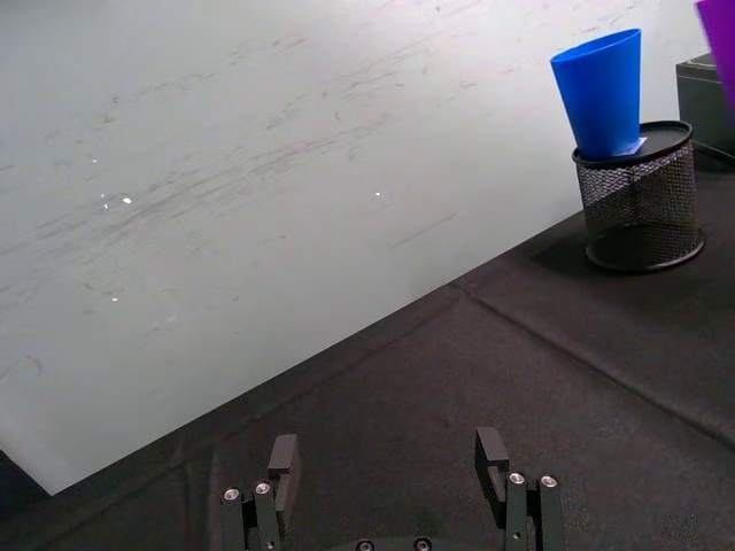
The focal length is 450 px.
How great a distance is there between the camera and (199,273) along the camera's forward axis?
2.106 feet

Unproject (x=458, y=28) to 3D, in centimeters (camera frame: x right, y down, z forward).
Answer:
(12.8, -34.7, 64.7)

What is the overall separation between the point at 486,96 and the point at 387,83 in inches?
6.36

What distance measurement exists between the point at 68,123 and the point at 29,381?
1.163 feet

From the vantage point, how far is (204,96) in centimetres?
57.8

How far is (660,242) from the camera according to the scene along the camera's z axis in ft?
1.15

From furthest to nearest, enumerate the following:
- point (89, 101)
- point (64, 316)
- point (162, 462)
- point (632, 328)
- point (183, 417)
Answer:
point (183, 417), point (64, 316), point (89, 101), point (162, 462), point (632, 328)

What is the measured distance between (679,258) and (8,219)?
72.0 cm

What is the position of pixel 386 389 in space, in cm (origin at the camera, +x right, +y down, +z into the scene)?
(1.3, 9.4, 35.2)

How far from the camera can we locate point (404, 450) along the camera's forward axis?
0.953 ft

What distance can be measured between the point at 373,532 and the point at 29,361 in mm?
588

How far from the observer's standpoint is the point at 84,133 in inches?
21.69

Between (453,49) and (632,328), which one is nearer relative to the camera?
(632,328)

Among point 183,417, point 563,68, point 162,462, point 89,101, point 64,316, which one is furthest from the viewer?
point 183,417

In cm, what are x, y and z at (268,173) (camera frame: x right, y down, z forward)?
(-14.1, -13.2, 63.0)

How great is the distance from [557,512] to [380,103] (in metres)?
0.60

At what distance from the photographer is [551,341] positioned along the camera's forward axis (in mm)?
331

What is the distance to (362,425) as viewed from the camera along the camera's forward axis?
1.071ft

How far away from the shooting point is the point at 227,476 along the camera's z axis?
1.080 feet

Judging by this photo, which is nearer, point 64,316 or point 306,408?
point 306,408

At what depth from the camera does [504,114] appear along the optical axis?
2.326 ft

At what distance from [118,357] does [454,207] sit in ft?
1.81

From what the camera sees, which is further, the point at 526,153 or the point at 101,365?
the point at 526,153
